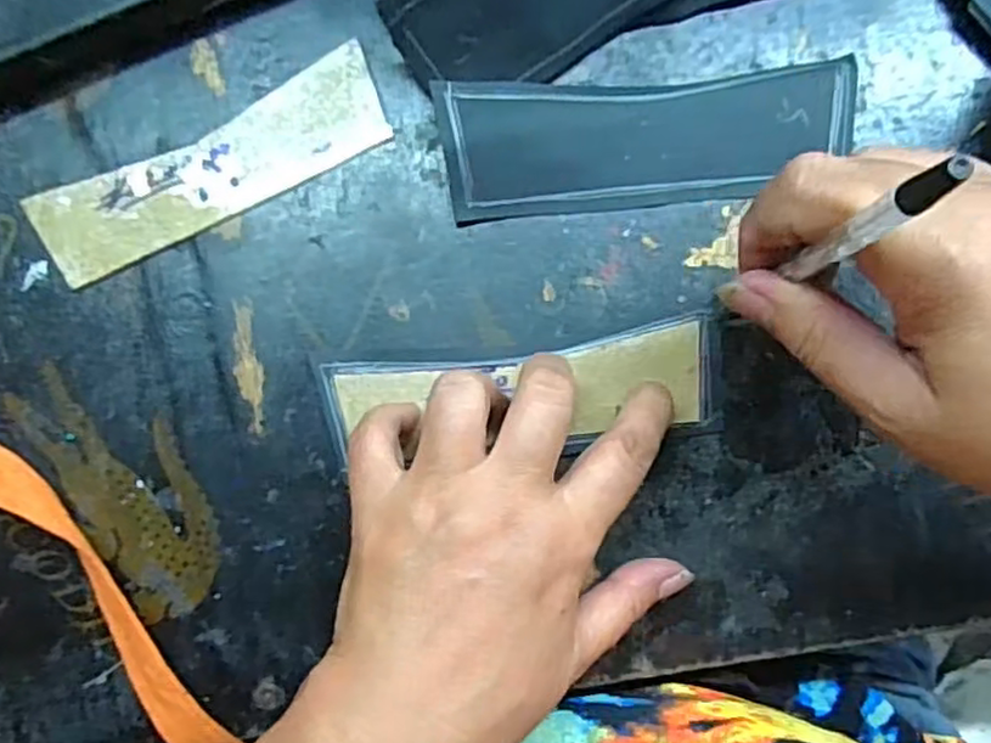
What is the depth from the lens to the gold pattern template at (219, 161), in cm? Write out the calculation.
Opposite edges: (43, 248), (375, 85)
Actual size across the view ≈ 14.1 cm
Apparent size = √((375 - 43)² + (248 - 85)²) = 370 px
Focal length ≈ 800 px
Depth = focal length × actual size / apparent size = 800 × 14.1 / 370 = 30.5 cm
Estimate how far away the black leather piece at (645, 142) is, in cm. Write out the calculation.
Opposite edges: (444, 155), (853, 128)
Actual size across the view ≈ 15.2 cm
Apparent size = √((853 - 444)² + (155 - 128)²) = 410 px
Depth = focal length × actual size / apparent size = 800 × 15.2 / 410 = 29.7 cm
